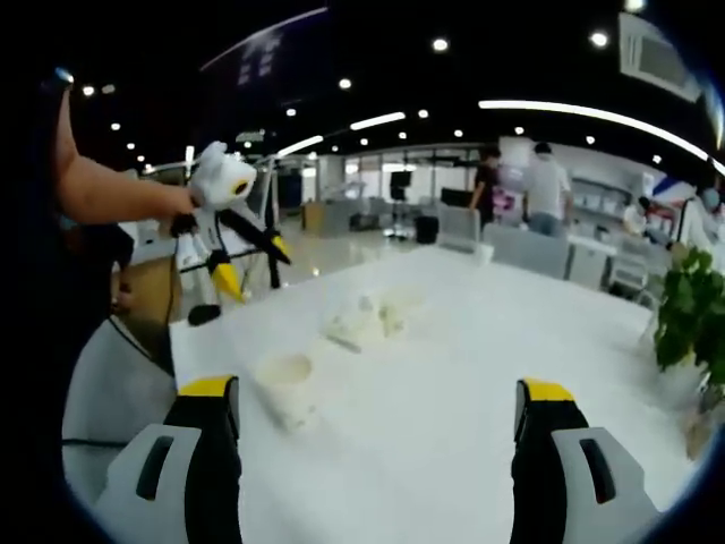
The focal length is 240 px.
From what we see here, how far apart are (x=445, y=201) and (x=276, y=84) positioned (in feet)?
13.93

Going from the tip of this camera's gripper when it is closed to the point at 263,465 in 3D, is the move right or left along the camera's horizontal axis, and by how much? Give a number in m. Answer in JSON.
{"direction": "left", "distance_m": 0.146}

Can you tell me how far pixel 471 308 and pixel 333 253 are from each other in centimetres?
383.7

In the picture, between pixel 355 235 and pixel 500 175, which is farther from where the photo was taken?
pixel 355 235

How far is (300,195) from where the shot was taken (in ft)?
18.84

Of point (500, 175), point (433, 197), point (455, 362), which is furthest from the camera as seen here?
point (433, 197)

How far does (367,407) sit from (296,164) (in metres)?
6.30

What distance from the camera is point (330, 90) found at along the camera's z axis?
3.02 metres

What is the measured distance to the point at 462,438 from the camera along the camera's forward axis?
0.818 feet

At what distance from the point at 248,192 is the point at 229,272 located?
120mm

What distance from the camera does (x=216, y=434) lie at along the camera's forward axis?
58 millimetres

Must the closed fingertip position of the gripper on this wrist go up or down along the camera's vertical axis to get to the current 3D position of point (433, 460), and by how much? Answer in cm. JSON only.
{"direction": "down", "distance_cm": 17.0}

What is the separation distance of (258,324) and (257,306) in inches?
3.94

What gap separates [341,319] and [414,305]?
0.14m

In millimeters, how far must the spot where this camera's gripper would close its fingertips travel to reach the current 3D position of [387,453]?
196

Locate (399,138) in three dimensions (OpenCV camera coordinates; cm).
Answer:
(63.3, -344.1, 530.7)

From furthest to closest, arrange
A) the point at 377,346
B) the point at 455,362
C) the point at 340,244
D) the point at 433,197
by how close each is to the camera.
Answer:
the point at 433,197 > the point at 340,244 > the point at 377,346 > the point at 455,362

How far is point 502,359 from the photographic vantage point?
0.40 metres

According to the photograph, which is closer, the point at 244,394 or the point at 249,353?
the point at 244,394

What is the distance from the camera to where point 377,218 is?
602.5cm

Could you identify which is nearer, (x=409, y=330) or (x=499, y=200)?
(x=409, y=330)

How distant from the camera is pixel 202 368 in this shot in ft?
1.11

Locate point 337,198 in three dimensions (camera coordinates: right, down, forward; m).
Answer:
(-0.935, -1.939, 5.791)

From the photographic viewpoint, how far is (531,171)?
1866 millimetres

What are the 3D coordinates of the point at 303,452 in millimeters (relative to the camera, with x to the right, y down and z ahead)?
(-88, 220, 228)

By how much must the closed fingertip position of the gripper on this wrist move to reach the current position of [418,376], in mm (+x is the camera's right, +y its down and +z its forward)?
(64, 115, 247)

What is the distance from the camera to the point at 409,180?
178.49 inches
